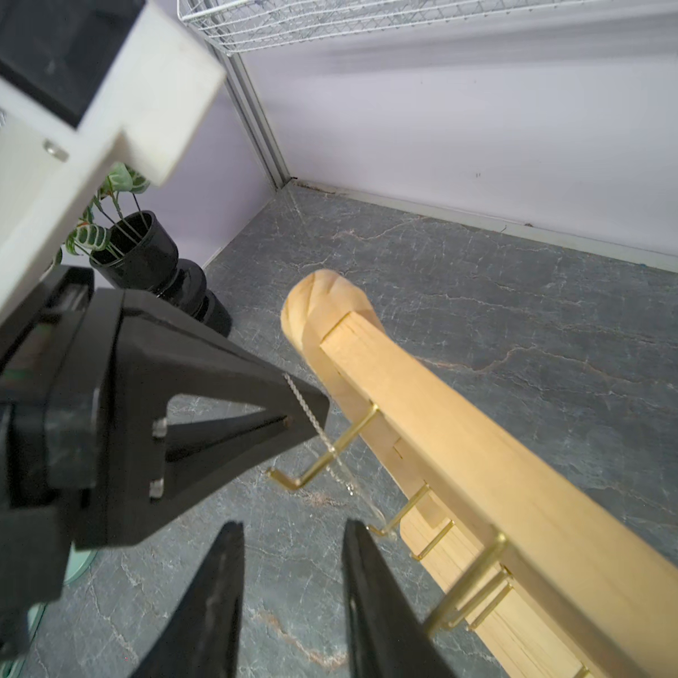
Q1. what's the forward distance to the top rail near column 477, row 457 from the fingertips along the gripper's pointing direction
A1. 1.2 centimetres

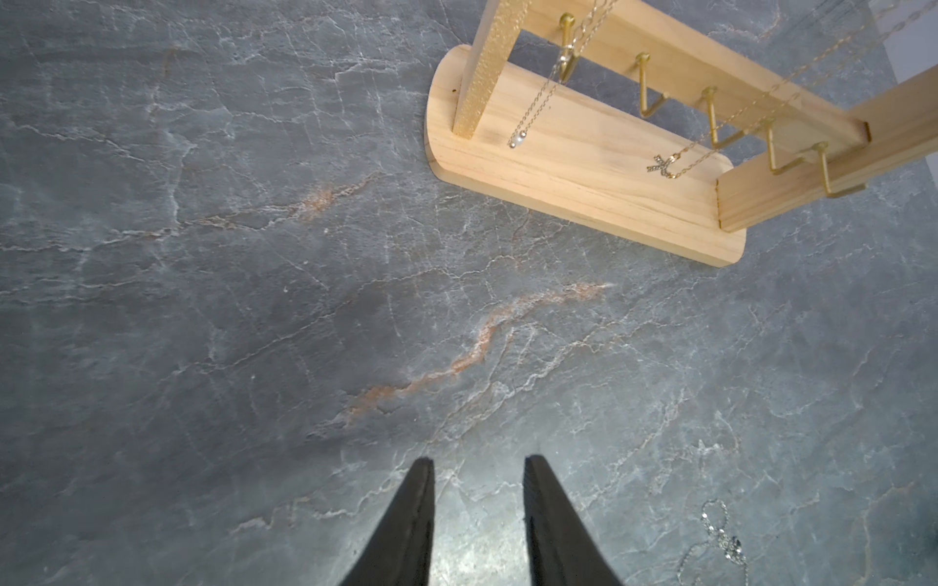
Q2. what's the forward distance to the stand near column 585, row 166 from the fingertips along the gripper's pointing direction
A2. 17.1 centimetres

